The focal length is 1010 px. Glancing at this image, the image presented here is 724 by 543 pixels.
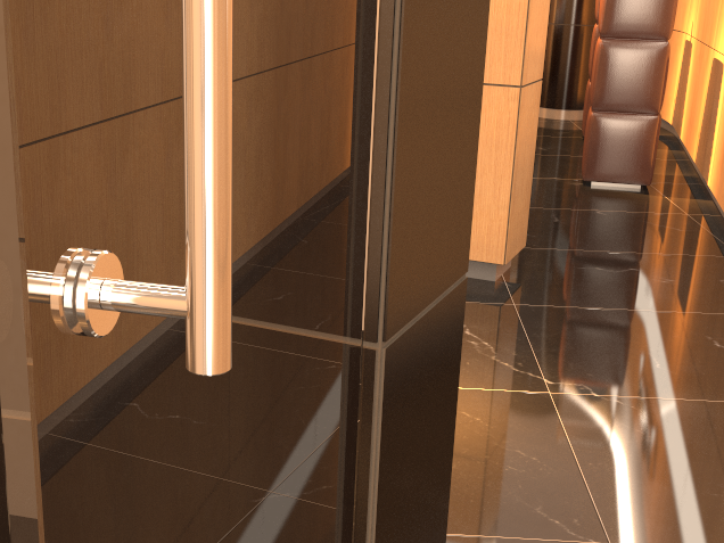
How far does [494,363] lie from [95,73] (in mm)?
3457

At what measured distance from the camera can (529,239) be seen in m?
5.73

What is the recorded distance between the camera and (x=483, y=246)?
4844mm

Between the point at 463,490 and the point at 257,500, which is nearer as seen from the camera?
the point at 257,500

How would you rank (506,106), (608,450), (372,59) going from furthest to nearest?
(506,106) → (608,450) → (372,59)

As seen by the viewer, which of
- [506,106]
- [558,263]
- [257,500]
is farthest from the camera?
[558,263]

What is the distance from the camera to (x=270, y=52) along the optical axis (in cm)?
82

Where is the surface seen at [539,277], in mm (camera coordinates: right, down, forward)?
(868, 30, 5023)

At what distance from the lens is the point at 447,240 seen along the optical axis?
159 cm

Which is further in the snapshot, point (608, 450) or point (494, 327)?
point (494, 327)

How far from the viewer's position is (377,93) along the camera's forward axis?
128 centimetres

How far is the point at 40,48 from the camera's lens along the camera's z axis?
460mm

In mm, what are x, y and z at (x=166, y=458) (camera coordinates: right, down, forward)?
(-131, 126, 670)

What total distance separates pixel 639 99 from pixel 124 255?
684 cm

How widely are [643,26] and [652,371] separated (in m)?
3.69

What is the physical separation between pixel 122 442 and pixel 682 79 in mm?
9313

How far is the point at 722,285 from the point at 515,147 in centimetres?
128

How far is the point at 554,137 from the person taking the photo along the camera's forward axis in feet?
30.7

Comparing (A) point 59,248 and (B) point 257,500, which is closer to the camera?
(A) point 59,248

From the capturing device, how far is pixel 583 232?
19.5ft

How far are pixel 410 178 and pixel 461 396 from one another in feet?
7.48

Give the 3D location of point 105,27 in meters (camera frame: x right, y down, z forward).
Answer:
(-0.13, -0.13, 0.52)

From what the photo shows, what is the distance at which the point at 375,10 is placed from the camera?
123 centimetres
